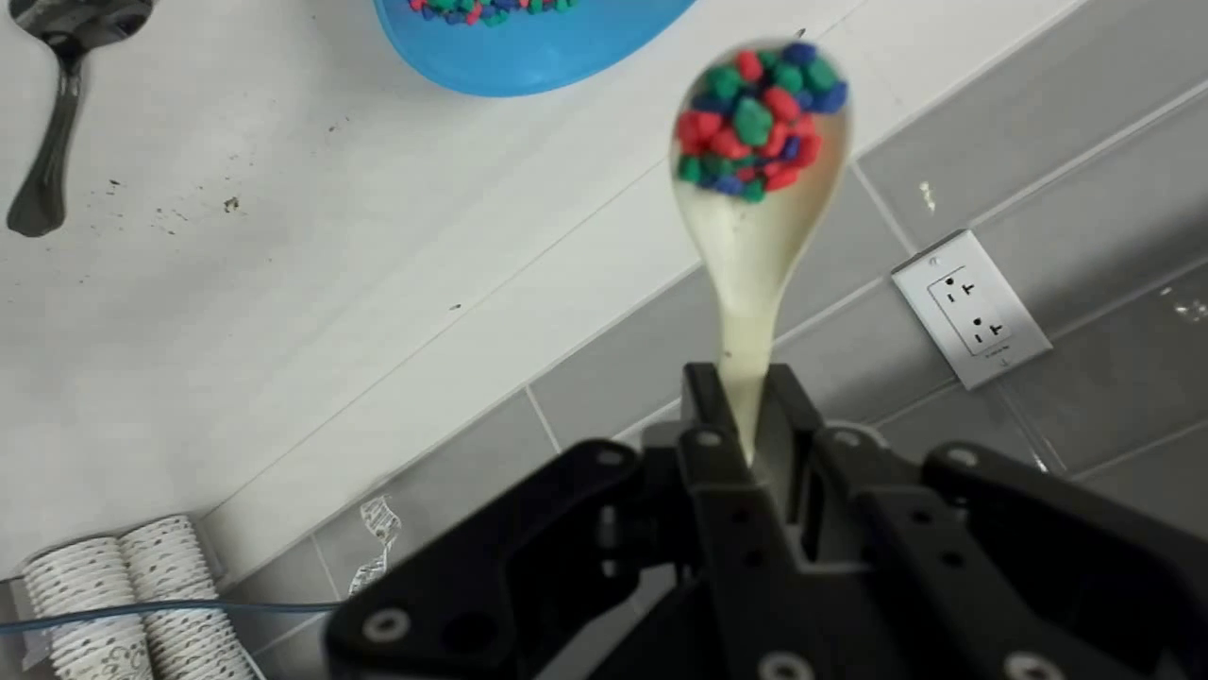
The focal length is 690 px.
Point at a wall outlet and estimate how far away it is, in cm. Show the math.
Location: (972, 311)
Edge pixels: (927, 248), (1010, 369)
Apparent span = √((1010 − 927)² + (369 − 248)²) = 147 px
Physical span ≈ 11.3 cm
Depth = focal length × physical span / apparent span = 690 × 11.3 / 147 = 53.0 cm
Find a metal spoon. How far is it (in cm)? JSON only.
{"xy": [57, 136], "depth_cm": 30.5}
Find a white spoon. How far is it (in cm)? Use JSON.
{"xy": [749, 255], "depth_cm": 15.0}
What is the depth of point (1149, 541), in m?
0.098
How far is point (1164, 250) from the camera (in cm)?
49.8
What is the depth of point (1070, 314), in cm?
52.5
